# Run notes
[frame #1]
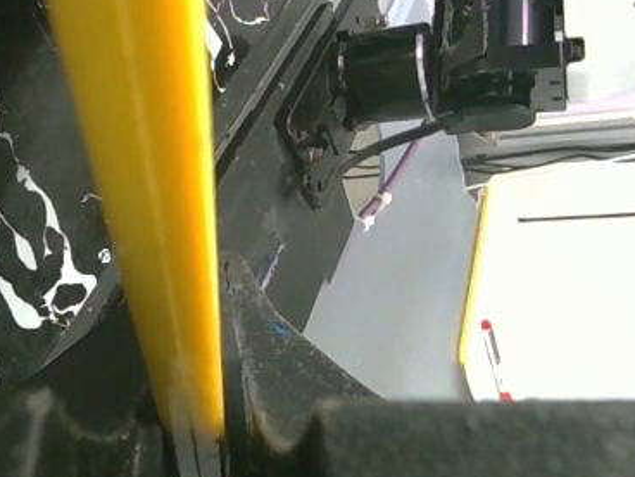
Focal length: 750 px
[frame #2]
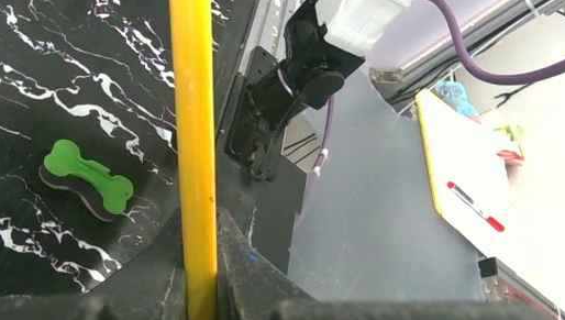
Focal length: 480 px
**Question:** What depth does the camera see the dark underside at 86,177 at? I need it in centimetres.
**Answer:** Around 37.0 cm.

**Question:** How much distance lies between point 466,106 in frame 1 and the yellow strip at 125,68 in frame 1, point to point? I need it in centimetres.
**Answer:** Around 42.1 cm.

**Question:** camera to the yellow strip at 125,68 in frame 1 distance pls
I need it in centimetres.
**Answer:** Around 4.5 cm.

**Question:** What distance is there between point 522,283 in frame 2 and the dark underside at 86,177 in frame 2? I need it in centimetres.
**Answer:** Around 74.3 cm.

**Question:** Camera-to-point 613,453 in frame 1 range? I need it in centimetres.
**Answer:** Around 3.5 cm.

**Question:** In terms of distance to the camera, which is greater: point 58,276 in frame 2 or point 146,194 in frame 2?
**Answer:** Point 146,194 in frame 2.

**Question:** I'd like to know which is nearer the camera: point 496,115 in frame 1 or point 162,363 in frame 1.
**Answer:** Point 162,363 in frame 1.

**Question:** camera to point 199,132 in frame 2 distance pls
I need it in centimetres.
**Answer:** Around 7.9 cm.

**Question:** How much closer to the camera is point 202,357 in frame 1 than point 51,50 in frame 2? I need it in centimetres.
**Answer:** 33.6 cm.

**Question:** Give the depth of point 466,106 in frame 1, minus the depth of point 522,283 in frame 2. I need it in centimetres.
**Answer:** -38.8 cm.

